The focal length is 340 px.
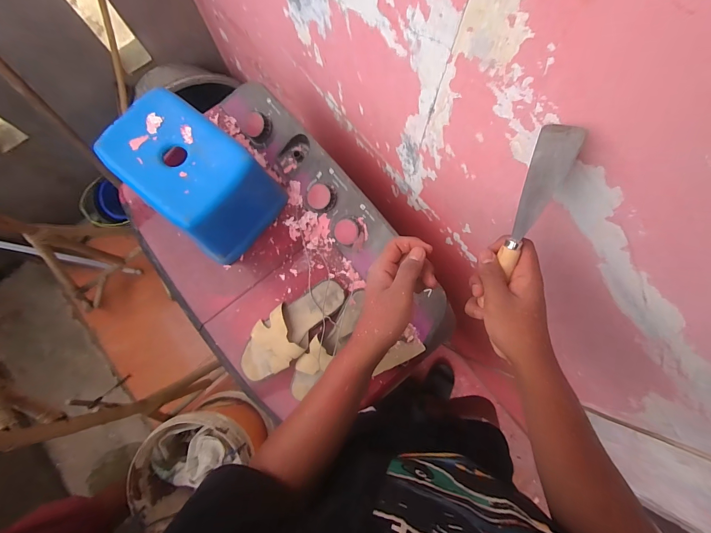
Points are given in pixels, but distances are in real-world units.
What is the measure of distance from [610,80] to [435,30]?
7.92 inches

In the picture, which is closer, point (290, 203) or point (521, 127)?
point (521, 127)

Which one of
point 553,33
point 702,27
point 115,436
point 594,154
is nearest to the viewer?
point 702,27

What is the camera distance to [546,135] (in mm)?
344

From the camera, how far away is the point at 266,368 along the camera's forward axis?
25.54 inches

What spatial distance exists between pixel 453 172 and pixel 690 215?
309 mm

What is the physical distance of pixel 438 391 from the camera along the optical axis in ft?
5.040

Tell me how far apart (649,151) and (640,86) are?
56mm

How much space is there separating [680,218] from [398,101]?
40.0 cm

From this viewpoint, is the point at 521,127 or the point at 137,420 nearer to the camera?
the point at 521,127

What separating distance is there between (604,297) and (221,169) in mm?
599

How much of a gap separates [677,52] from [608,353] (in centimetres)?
44.6

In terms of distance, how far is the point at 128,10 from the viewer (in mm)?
1171

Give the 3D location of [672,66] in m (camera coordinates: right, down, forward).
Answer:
(0.222, -0.140, 0.239)

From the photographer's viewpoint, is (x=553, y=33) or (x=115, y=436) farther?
(x=115, y=436)

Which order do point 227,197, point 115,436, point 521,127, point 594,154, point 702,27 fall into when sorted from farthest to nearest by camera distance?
point 115,436 → point 227,197 → point 521,127 → point 594,154 → point 702,27

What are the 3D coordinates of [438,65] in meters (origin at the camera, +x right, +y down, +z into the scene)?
(0.103, -0.248, 0.419)

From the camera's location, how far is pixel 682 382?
0.437 m

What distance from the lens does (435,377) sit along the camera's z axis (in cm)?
154.0

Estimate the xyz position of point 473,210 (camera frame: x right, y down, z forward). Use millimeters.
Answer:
(202, -97, 582)

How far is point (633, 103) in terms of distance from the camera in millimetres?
273

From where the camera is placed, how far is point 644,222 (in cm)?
33.1

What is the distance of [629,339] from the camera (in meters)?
0.463
